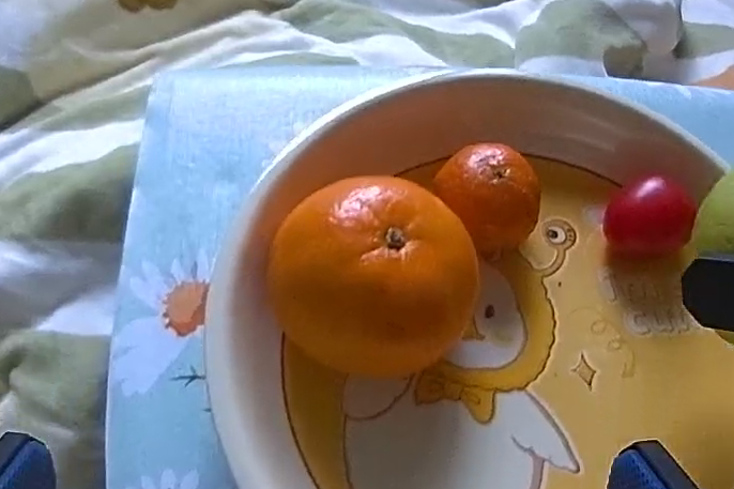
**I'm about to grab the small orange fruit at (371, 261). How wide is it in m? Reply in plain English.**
Close to 0.057 meters.

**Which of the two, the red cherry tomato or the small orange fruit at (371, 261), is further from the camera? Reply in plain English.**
My answer is the red cherry tomato.

